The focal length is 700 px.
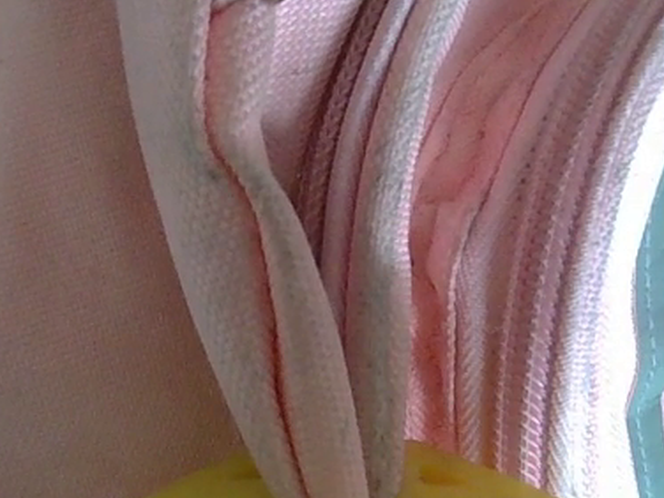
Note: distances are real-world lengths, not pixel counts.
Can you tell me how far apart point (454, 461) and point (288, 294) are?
3.2cm

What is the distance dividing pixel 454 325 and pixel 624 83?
0.041 meters

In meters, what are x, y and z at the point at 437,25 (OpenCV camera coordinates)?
(0.013, -0.027, 0.084)

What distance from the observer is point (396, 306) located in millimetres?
77

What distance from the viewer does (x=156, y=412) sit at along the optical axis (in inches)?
3.81

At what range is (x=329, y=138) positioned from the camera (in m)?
0.081

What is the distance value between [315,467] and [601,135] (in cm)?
5.9

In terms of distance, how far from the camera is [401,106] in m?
0.080

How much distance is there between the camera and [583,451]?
9.4 centimetres

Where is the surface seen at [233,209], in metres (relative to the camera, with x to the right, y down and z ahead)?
(-0.010, -0.004, 0.069)

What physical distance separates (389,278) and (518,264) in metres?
0.025

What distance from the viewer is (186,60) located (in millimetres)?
68

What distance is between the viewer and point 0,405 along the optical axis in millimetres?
95

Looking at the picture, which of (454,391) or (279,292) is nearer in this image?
(279,292)

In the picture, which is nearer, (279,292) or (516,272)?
(279,292)

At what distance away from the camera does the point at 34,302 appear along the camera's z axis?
0.094 metres

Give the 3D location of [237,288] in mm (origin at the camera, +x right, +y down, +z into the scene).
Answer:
(-9, 4, 69)

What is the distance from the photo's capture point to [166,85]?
69 mm

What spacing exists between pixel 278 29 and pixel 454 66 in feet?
0.126

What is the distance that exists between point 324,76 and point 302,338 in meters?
0.031
